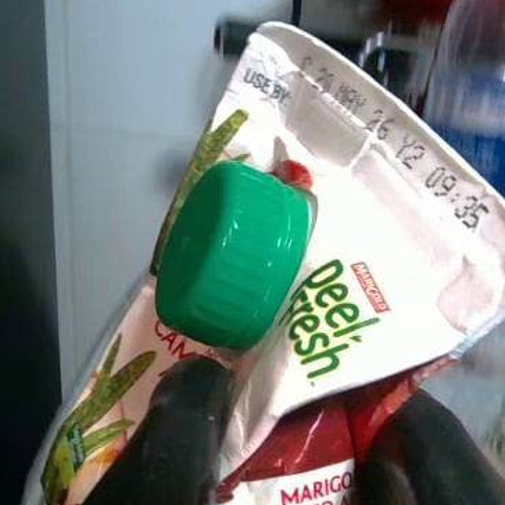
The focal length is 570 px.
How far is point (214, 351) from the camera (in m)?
0.103
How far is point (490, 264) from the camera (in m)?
0.078
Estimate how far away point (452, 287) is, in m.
0.078
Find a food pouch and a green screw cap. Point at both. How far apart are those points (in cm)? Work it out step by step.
Food pouch: pixel (353, 328), depth ≈ 7.7 cm
Green screw cap: pixel (232, 253), depth ≈ 8.6 cm
Offset in the image plane ≈ 2.0 cm
Depth offset = 8.6 − 7.7 = 0.9 cm
Straight-line distance = √(offset in the image plane² + depth offset²) = √(2.0² + 0.9²) = 2.2 cm
